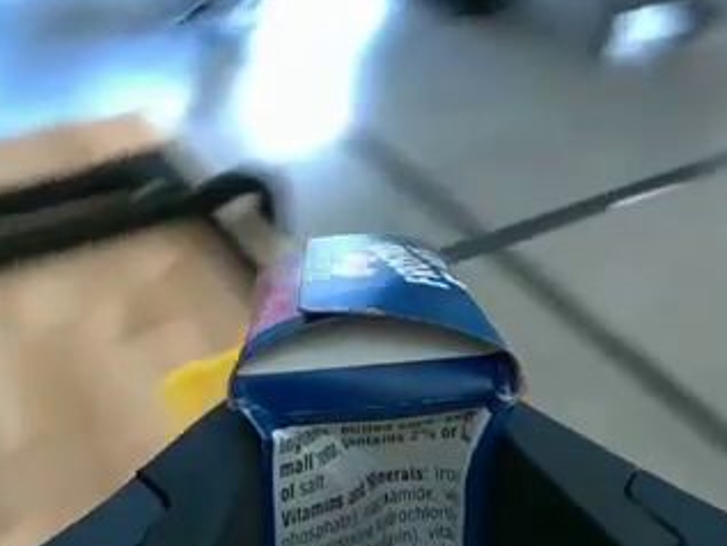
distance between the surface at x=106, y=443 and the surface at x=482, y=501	0.350 m.
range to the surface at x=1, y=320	0.460 m.
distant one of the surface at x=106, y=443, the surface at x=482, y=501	The surface at x=106, y=443.
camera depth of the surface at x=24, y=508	0.361 m.
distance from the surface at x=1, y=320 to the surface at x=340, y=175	1.853 m.
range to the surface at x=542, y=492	0.075 m.
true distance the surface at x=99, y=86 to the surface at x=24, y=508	2.474 m.
